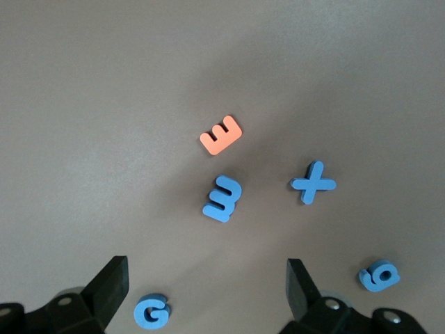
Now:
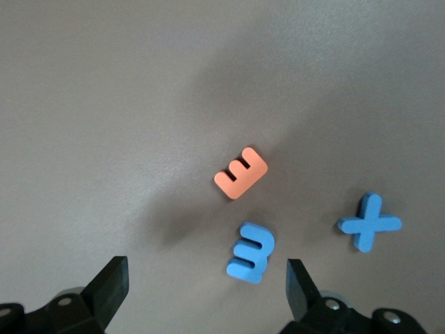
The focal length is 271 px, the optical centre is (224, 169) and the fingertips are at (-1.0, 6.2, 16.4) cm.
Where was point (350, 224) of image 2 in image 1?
[298, 182]
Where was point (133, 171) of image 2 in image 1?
[135, 126]
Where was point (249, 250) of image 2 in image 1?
[221, 196]
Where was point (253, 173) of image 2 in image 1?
[230, 136]
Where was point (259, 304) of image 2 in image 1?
[225, 239]
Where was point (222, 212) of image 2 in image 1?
[203, 165]
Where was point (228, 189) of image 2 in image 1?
[210, 147]
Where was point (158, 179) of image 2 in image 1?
[155, 134]
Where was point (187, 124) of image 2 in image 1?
[182, 92]
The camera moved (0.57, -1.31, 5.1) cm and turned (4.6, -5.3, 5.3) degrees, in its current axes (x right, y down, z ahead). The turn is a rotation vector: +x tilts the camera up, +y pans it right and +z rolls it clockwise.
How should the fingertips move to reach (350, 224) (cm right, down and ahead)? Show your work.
Match in image 1: (298, 182)
Lens distortion: small
Corrected for the turn = (298, 182) rotated by (-4.6, 5.3, -5.3) degrees = (328, 196)
Disparity in y = 196 - 224 = -28 px
Pixels from centre = 196 - 169 = 27 px
Depth = (focal length * move down - pixels from centre * move ahead) / disparity = (271 * (-1.31) - 27 * 5.1) / (-28) = (-355.01 - 137.7) / (-28) = -492.71 / (-28) = 17.6 cm
Right of the camera = (x - centre x) * depth / focal length = (350 - 224) * 17.6 / 271 = 8.2 cm
Down from the camera = (y - centre y) * depth / focal length = (224 - 169) * 17.6 / 271 = 3.6 cm
From the fingertips = (right, down, depth) - fingertips = (8.2, 3.6, 17.6) - (-1.0, 6.2, 16.4) = (9.2, -2.6, 1.2) cm
Between the fingers? no
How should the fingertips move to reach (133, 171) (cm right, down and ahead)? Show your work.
Match in image 1: (135, 126)
Lens distortion: small
Corrected for the turn = (135, 126) rotated by (-4.6, 5.3, -5.3) degrees = (160, 156)
Disparity in x = 160 - 133 = 27 px
Pixels from centre = 160 - 224 = -64 px
Depth = (focal length * move right - pixels from centre * move ahead) / disparity = (271 * 0.57 - (-64) * 5.1) / 27 = (154.47 - (-326.4)) / 27 = 480.87 / 27 = 17.8 cm
Right of the camera = (x - centre x) * depth / focal length = (133 - 224) * 17.8 / 271 = -6.0 cm
Down from the camera = (y - centre y) * depth / focal length = (171 - 169) * 17.8 / 271 = 0.1 cm
From the fingertips = (right, down, depth) - fingertips = (-6.0, 0.1, 17.8) - (-1.0, 6.2, 16.4) = (-5.0, -6.1, 1.4) cm
Between the fingers? no
